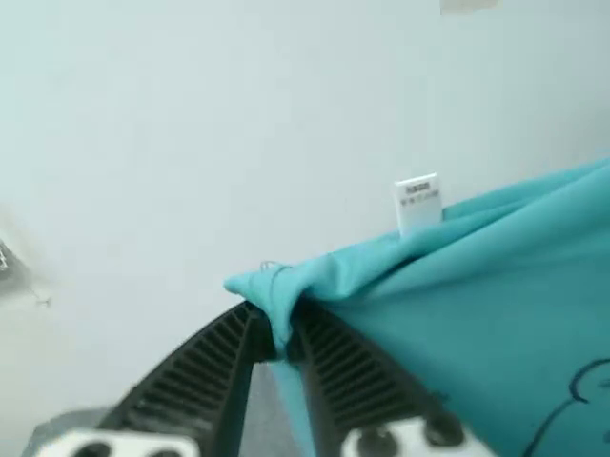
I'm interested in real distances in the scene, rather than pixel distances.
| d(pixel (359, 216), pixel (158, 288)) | 8 inches. |
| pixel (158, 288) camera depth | 17 inches. |
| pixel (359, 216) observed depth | 17 inches. |
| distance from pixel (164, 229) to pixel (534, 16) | 15 inches. |
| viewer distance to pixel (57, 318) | 16 inches. |
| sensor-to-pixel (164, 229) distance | 16 inches. |
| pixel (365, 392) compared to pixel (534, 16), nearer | Pixel (365, 392). |
